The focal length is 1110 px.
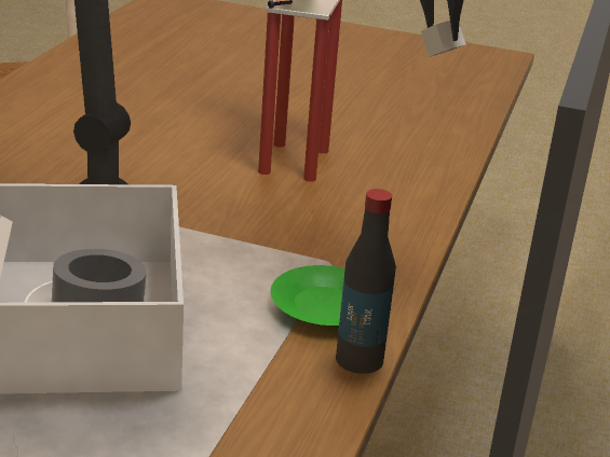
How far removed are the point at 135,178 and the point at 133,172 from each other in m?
0.02

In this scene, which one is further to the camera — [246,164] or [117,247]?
[246,164]

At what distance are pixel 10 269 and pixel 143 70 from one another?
803 mm

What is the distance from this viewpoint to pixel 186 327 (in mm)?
1417

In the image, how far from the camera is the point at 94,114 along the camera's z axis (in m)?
1.59

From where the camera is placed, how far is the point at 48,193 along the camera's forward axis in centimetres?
147.7

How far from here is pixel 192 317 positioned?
1438mm

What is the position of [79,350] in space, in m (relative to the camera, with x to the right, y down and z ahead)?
(-0.255, 0.139, 1.254)

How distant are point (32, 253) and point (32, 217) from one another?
57mm

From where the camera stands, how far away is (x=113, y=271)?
4.546ft

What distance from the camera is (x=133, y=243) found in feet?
5.02

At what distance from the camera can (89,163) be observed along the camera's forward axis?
1.64 meters

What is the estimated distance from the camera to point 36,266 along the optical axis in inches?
59.61

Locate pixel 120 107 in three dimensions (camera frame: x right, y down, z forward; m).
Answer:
(-0.272, -0.179, 1.635)

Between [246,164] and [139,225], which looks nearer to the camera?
[139,225]

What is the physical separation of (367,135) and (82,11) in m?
0.65

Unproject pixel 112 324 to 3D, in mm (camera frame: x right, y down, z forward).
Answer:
(-215, 108, 1243)

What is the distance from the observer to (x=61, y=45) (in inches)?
90.59

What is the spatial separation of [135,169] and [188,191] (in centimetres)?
11.3

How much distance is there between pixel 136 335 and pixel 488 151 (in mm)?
930
